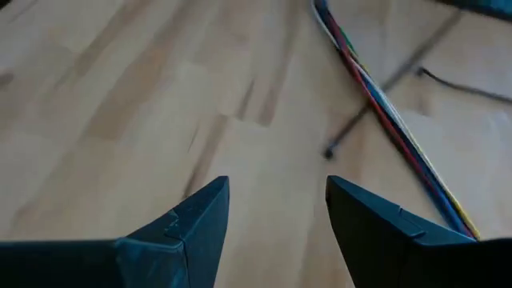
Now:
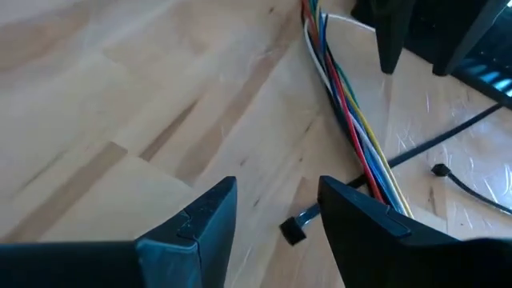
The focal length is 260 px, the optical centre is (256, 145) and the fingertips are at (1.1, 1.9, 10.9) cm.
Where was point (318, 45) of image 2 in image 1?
[322, 10]
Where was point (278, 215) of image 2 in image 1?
[317, 142]
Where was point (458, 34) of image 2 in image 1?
out of view
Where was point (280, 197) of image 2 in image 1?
[319, 129]
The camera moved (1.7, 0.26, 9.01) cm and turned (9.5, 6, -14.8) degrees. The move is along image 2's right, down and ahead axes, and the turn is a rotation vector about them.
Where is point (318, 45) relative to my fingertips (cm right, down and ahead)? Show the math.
Same point in image 1: (322, 10)
Lens distortion: small
With the camera's turn undone = (322, 10) rotated by (-9.5, -6, 14.8) degrees = (315, 79)
Shift in y = 79 - 45 = 34 px
Pixels from centre = 79 - 145 = -66 px
Depth = (focal length × move down - pixels from centre × move ahead) / shift = (260 × 0.26 - (-66) × 9.01) / 34 = (67.6 - (-594.66)) / 34 = 662.26 / 34 = 19.5 cm
Right of the camera = (x - centre x) × depth / focal length = (318 - 256) × 19.5 / 260 = 4.7 cm
Down from the camera = (y - centre y) × depth / focal length = (45 - 145) × 19.5 / 260 = -7.5 cm
From the fingertips = (right, down, depth) - fingertips = (4.7, -7.5, 19.5) - (1.1, 1.9, 10.9) = (3.6, -9.4, 8.6) cm
Would the fingertips close on that exact spot? no
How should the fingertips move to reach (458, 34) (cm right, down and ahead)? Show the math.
Same point in image 1: out of view, so can't triangulate
Estimated depth ≈ 14.9 cm
Right of the camera ≈ 11.7 cm
Down from the camera ≈ -6.5 cm
From the fingertips = (right, down, depth) - fingertips = (11.7, -6.5, 14.9) - (1.1, 1.9, 10.9) = (10.6, -8.4, 4.0) cm
Would the fingertips close on that exact spot? no
